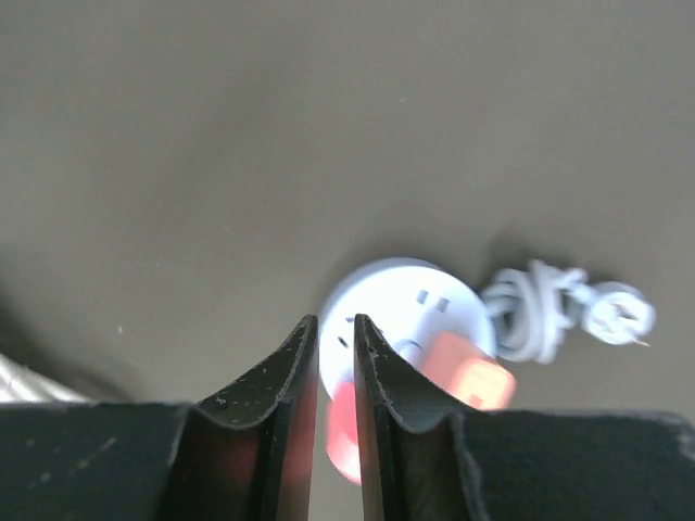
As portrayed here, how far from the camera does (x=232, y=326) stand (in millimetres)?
256

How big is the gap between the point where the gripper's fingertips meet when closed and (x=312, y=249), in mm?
110

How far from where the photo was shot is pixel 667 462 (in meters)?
0.03

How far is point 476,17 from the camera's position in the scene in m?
0.24

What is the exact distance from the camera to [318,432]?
0.897ft

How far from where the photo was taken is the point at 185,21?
0.740 feet

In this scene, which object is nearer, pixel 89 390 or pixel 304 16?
pixel 304 16

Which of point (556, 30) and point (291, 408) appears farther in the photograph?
point (556, 30)

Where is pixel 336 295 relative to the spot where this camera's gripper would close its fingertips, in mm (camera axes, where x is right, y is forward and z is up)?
(-3, 95, 2)

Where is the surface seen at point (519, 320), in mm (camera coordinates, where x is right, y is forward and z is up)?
(94, 232, -31)

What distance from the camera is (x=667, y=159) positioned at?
0.27 meters

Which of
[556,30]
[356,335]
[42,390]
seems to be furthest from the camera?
[556,30]

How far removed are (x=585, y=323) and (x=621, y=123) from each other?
0.13 m

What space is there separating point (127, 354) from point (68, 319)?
1.50 inches

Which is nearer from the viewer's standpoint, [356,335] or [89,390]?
[356,335]

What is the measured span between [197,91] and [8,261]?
5.60 inches

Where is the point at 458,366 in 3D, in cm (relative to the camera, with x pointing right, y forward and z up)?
(5.6, 21.3, -5.1)

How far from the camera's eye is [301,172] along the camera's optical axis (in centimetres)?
24.5

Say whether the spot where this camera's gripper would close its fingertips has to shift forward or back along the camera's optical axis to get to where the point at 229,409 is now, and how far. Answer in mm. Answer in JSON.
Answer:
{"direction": "back", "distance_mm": 79}

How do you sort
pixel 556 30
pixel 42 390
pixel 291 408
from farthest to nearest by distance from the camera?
1. pixel 556 30
2. pixel 42 390
3. pixel 291 408

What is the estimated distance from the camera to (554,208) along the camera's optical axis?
0.27 m

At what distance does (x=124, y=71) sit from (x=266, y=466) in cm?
24.3

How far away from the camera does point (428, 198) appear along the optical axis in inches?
10.09

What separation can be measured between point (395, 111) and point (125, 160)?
15.4 cm

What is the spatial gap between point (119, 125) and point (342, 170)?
0.12m

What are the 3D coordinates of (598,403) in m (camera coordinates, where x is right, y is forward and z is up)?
(0.175, 0.293, -0.097)

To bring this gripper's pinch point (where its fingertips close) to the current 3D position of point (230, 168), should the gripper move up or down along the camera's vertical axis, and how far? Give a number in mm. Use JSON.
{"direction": "up", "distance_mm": 74}
